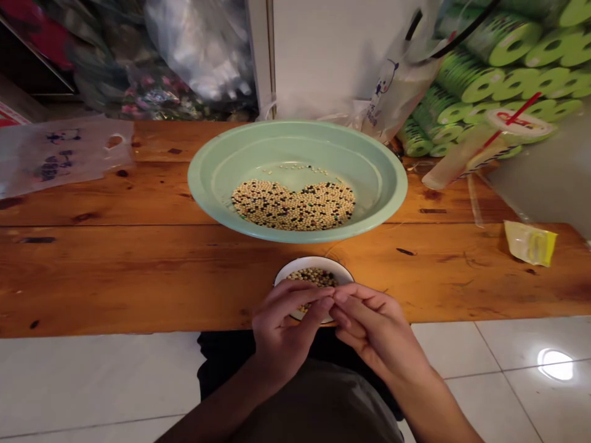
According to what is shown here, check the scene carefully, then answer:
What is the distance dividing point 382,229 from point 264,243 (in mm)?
227

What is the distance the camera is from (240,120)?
93.5 centimetres

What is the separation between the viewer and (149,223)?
358 millimetres

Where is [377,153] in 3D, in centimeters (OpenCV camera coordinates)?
(14.8, -16.2, 35.7)

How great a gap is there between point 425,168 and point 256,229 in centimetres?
47.5

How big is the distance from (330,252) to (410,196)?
0.259m

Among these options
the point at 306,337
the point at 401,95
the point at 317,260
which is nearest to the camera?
the point at 306,337

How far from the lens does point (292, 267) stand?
281mm

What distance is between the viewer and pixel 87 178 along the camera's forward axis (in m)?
0.411

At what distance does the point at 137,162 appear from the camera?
444 millimetres

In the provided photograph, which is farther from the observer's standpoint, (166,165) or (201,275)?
(166,165)

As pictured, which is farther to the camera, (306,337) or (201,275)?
(201,275)

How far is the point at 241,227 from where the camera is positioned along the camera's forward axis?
0.248 meters

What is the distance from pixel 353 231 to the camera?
0.257 meters

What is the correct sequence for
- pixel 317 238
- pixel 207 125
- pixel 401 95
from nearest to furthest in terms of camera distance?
pixel 317 238 < pixel 401 95 < pixel 207 125

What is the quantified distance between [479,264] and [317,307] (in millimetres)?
353

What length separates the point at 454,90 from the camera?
14.23 inches

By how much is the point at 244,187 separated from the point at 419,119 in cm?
48.3

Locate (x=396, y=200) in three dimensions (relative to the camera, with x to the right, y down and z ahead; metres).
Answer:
(0.148, -0.041, 0.288)

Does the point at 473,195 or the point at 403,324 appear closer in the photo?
the point at 403,324

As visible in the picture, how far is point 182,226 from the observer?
1.182 feet

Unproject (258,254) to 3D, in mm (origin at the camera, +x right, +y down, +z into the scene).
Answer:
(-64, 76, 335)

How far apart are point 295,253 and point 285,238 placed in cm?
10.2
